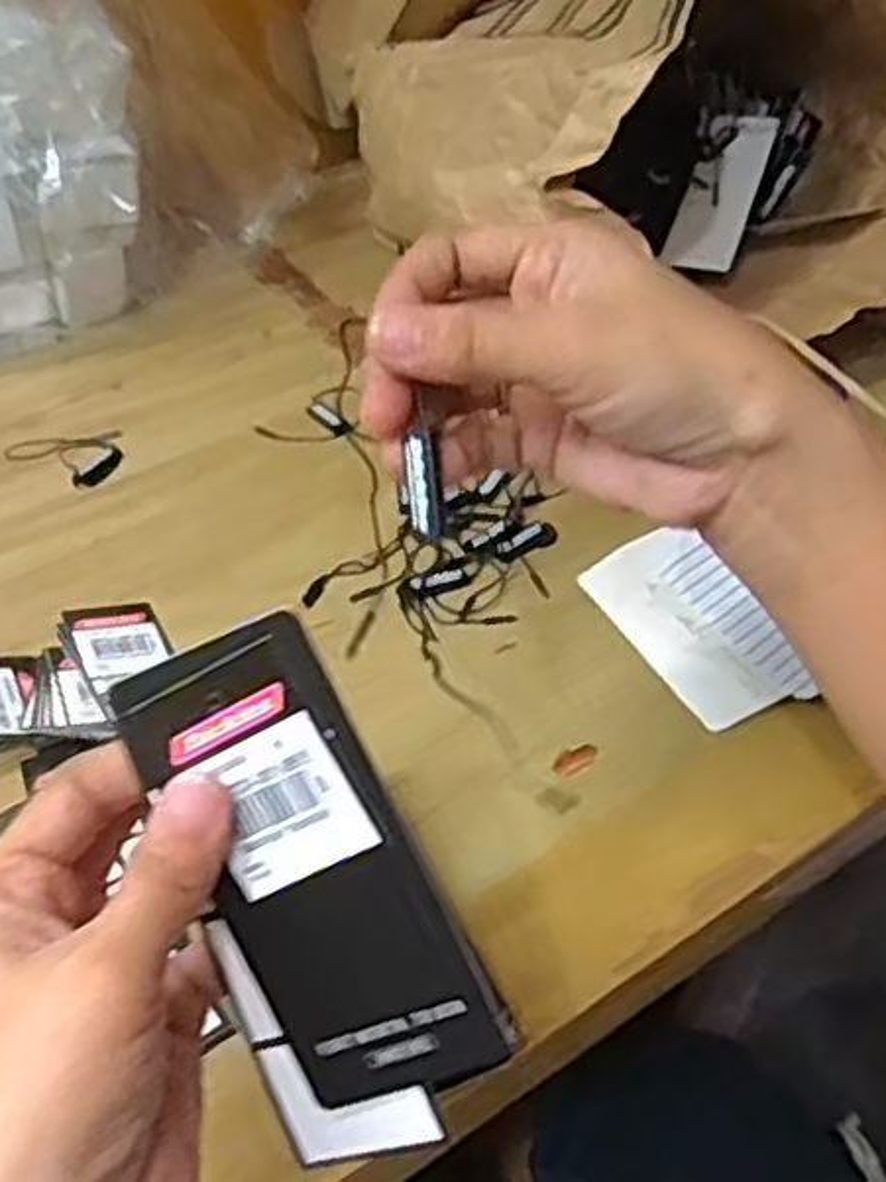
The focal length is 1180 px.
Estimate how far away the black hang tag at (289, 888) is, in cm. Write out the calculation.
Edges: (200, 644), (442, 1091)
True size ~ 11.0 cm
Size in pixels = sqrt((442 - 200)**2 + (1091 - 644)**2) = 508 px
Distance from the camera = focal length * true size / size in pixels = 1180 * 11.0 / 508 = 25.6 cm
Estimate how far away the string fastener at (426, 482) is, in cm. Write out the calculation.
Edges: (417, 424), (429, 540)
True size ~ 2.9 cm
Size in pixels = sqrt((429 - 417)**2 + (540 - 424)**2) = 117 px
Distance from the camera = focal length * true size / size in pixels = 1180 * 2.9 / 117 = 29.2 cm
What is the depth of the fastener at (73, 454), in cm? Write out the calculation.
Edges: (8, 461), (122, 449)
True size ~ 5.8 cm
Size in pixels = sqrt((122 - 8)**2 + (461 - 449)**2) = 115 px
Distance from the camera = focal length * true size / size in pixels = 1180 * 5.8 / 115 = 59.5 cm
